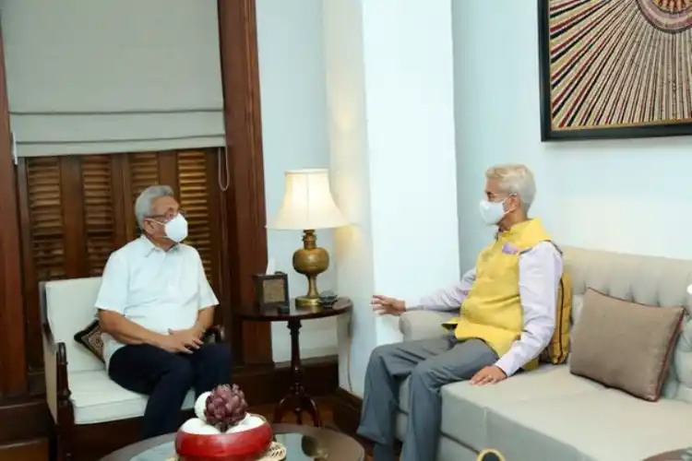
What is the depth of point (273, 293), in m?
4.371
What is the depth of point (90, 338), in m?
4.023
